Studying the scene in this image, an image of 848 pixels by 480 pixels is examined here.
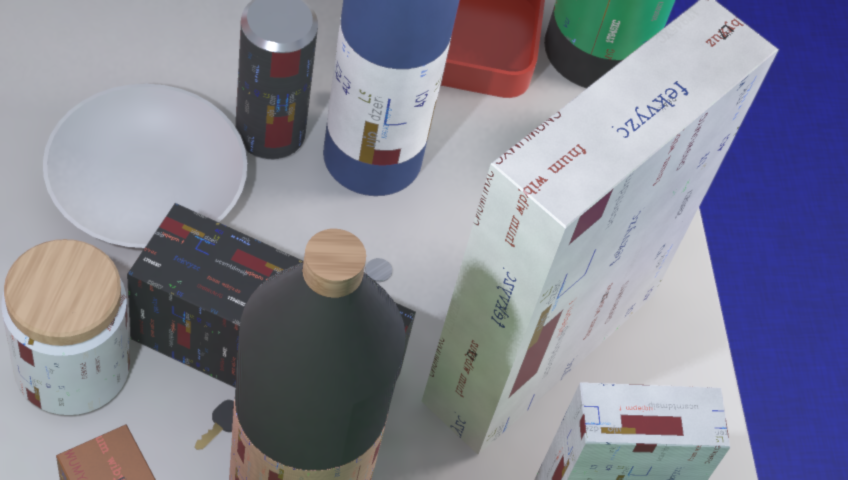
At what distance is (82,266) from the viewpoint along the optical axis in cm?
95.9

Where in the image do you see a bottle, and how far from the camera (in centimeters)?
[315,368], 77.8 centimeters

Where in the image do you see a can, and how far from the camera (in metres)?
(275, 76), 1.067 metres

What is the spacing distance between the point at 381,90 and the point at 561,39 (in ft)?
0.74

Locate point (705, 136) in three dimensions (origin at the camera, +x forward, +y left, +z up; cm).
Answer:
(91.0, -16.6, 6.1)

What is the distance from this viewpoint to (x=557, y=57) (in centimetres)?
123.0

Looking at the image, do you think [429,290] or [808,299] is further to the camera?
[808,299]

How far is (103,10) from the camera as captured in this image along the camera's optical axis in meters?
1.21

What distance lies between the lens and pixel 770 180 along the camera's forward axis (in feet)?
6.82

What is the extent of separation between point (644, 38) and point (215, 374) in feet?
1.39

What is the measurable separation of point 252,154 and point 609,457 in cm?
39.2

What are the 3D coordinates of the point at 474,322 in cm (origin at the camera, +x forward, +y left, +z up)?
(94.1, -3.1, -5.0)

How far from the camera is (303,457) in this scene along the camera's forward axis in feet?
2.76

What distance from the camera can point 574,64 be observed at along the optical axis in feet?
4.00

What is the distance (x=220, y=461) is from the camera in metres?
1.02

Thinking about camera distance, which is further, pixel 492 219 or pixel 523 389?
pixel 523 389

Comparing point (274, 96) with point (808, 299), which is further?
point (808, 299)

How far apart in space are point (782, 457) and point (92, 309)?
1.13 meters

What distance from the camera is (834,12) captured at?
7.434ft
